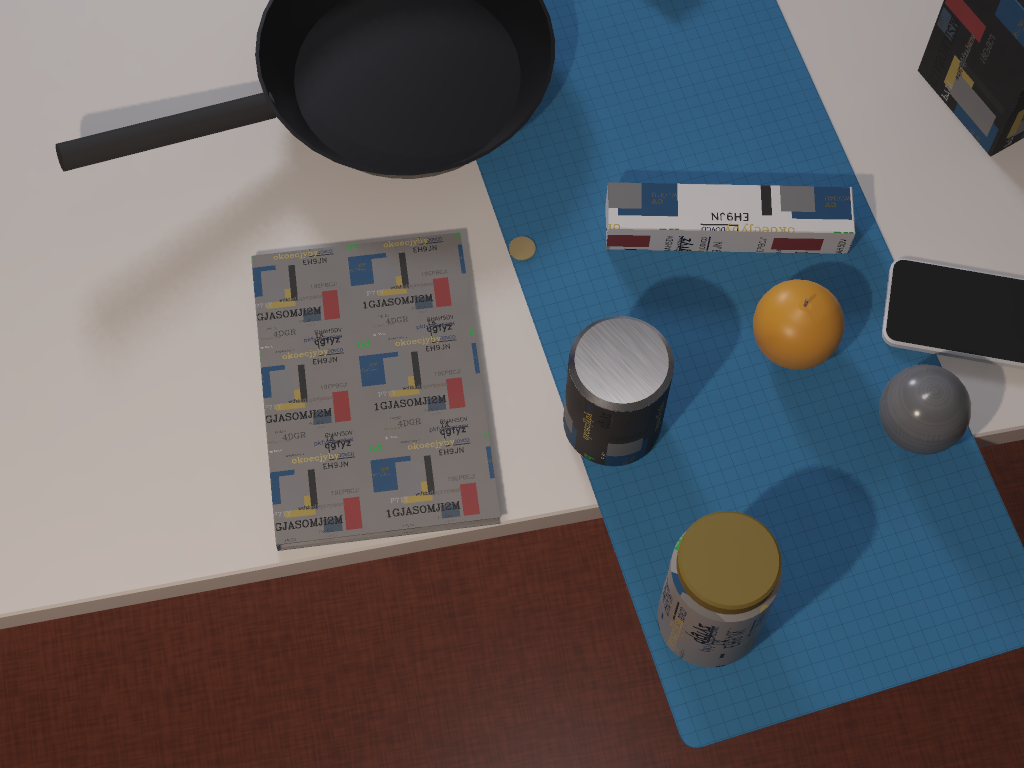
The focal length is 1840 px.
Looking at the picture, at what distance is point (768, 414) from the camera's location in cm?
138.9

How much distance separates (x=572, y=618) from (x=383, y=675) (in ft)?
0.686

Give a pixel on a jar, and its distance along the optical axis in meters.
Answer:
(719,588), 1.191 meters

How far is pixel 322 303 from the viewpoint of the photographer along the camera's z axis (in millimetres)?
1411

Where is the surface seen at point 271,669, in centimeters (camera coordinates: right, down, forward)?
(-25.3, 30.0, 193.1)

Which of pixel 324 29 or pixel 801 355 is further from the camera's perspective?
pixel 324 29

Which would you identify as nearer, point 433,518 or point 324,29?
point 433,518

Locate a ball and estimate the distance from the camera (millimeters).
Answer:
(925, 409), 1323 millimeters

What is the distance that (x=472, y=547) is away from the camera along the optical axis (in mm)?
1990

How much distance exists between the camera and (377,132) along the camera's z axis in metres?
1.484

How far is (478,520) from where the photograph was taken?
4.413ft

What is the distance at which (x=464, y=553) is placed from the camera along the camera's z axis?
198.7 centimetres

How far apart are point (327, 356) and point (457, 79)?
27.3cm

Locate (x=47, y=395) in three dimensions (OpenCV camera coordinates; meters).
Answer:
(-0.352, 0.009, 1.390)

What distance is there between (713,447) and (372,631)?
2.231 ft

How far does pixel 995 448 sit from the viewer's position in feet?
6.711

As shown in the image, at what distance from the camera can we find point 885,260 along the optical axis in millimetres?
1446

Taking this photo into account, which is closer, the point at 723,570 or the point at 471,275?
the point at 723,570

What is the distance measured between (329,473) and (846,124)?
515mm
